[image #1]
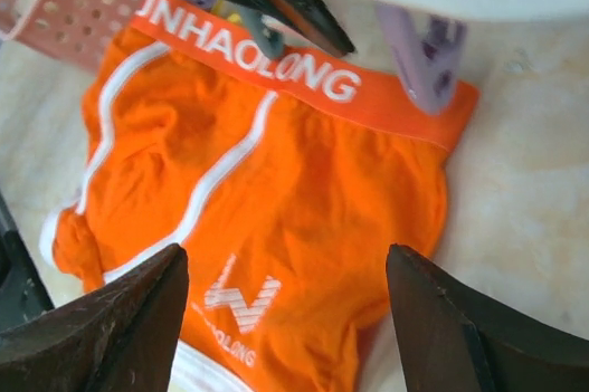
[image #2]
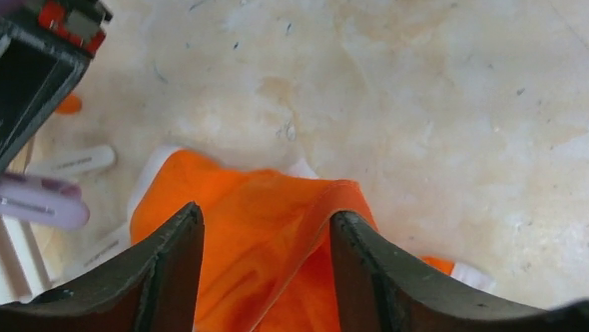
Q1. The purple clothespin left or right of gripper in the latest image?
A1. left

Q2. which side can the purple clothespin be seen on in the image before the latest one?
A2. right

